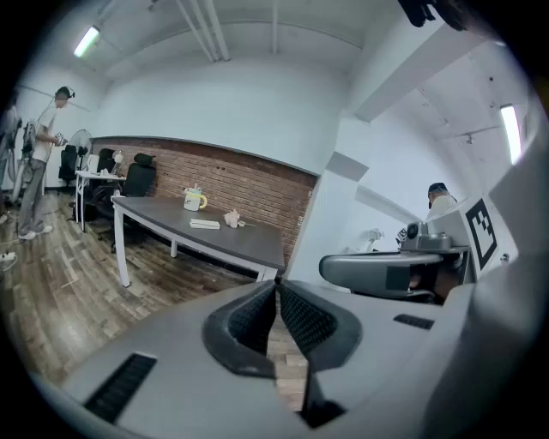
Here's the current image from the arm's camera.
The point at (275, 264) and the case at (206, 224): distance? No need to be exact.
About 0.4 m.

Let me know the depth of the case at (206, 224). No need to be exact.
Depth: 0.7 m.

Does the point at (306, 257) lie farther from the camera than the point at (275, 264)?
yes

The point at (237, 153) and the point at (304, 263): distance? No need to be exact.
Straight line: 1.4 m.

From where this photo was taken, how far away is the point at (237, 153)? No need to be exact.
Its depth is about 1.4 m.

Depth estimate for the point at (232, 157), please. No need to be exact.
Roughly 1.4 m from the viewpoint.

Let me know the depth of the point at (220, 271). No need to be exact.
I'd say 1.4 m.

